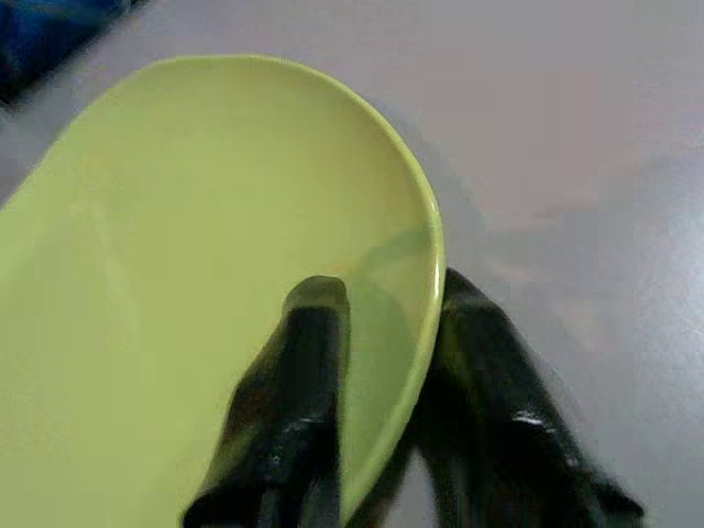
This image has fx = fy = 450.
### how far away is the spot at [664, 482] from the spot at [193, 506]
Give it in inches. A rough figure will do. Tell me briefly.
Straight line: 3 in.

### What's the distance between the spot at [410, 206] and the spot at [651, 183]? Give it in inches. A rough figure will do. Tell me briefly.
About 2 in, straight-line.

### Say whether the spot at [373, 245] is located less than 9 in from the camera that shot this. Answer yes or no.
yes

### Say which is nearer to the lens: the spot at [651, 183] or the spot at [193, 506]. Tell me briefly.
Closer: the spot at [193, 506]

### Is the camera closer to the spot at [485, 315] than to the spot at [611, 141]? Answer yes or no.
yes

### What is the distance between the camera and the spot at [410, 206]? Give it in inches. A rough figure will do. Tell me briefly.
Maybe 4 in.

